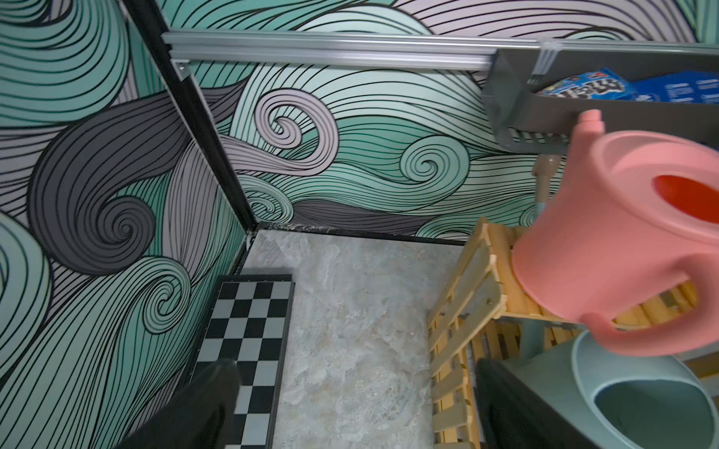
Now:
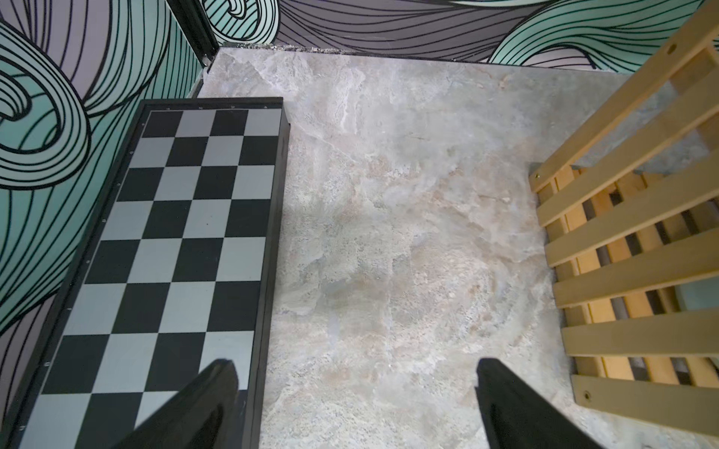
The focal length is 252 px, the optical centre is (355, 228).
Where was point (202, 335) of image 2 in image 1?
[245, 415]
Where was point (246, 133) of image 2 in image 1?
[271, 297]
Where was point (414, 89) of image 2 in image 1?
[367, 259]
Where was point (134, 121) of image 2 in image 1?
[214, 289]
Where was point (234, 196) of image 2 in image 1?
[263, 336]
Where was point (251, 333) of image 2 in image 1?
[268, 415]
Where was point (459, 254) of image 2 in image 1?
[382, 369]
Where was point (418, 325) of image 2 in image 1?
[355, 412]
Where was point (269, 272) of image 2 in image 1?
[279, 381]
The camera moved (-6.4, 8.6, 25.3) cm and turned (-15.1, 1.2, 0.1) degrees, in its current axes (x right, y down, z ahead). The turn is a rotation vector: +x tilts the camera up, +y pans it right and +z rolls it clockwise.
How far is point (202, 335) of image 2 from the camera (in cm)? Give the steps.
In image 1: (245, 415)
Lens distortion: small, but non-square pixels can throw off triangulation
Depth ≈ 18.6 cm
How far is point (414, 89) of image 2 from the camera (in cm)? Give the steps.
In image 1: (367, 259)
Lens distortion: small, but non-square pixels can throw off triangulation
Depth ≈ 34.0 cm
